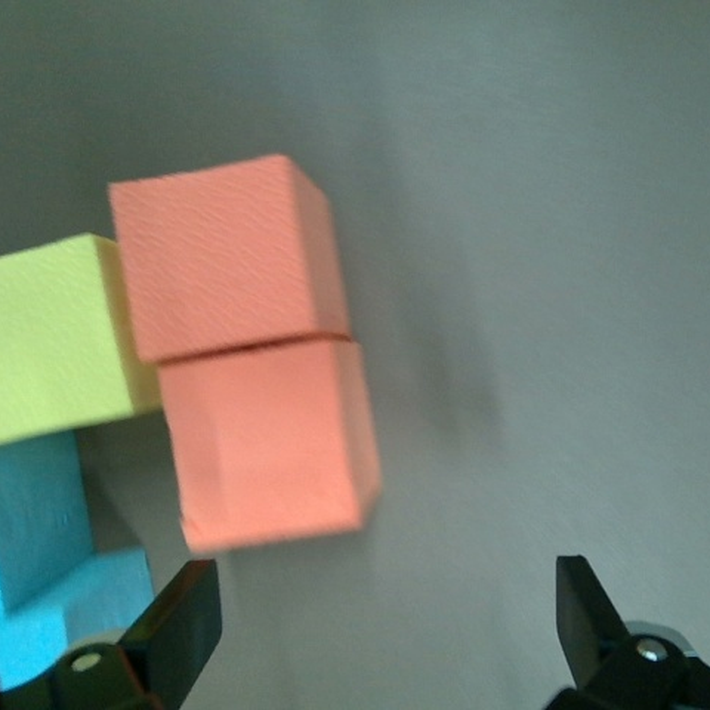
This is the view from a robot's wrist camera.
Operator: Along the approach axis only, how far from the fingertips to the yellow block @ column 43, row 361, in m?
Robot: Roughly 0.027 m
Operator: Specify the displacement of the fingertips to the orange block @ column 227, row 247, resolved along the gripper's left-right, up-down and forward-back axes. (Unit: m)
Robot: Left: 0.052 m; up: 0.092 m; forward: 0.029 m
Operator: To aim at the yellow block @ column 43, row 361, where should the TCP go, across and up or down, in m?
Robot: Left: 0.113 m; up: 0.056 m
Operator: How far in front of the end effector tip, along its axis, is the light blue block @ column 19, row 528, in m?
Robot: Roughly 0.042 m
Operator: Sideways move to line up with the light blue block @ column 19, row 528, please. (Unit: m)
Robot: Left: 0.136 m
